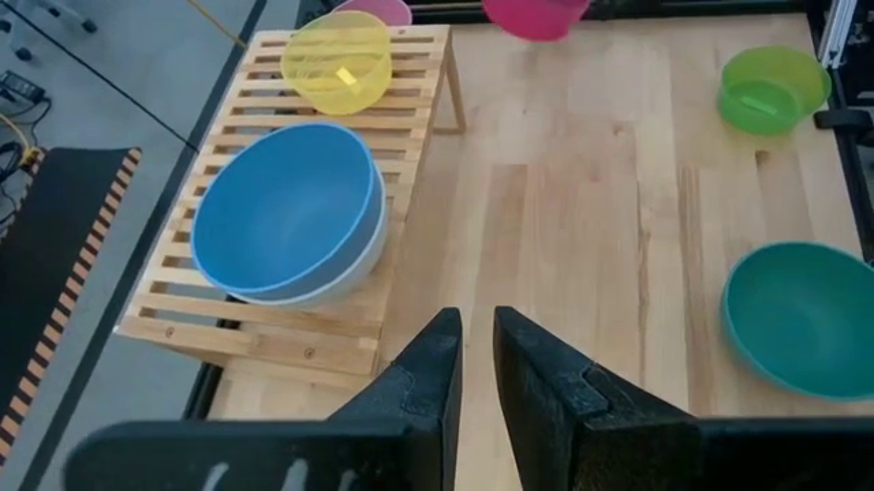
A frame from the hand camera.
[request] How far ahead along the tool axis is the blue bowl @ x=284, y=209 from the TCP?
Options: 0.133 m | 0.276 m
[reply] 0.276 m
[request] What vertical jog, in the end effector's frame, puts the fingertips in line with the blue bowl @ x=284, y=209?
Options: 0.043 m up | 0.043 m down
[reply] 0.043 m down
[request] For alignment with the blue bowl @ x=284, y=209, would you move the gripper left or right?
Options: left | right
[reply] left
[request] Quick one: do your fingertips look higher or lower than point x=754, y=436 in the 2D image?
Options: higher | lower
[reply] higher
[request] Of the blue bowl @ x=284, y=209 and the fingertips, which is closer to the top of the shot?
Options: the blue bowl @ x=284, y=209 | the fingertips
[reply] the blue bowl @ x=284, y=209
